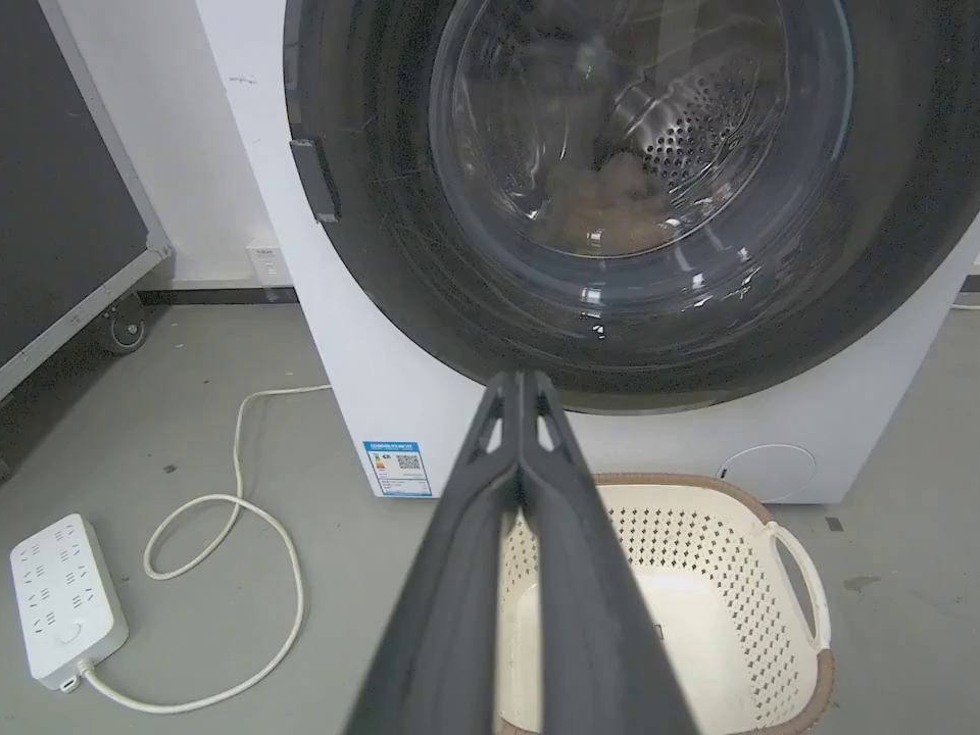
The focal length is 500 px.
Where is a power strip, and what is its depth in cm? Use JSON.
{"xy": [74, 624], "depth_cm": 56.5}
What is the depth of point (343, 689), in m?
0.52
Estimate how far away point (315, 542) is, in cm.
66.4
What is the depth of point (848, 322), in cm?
39.6
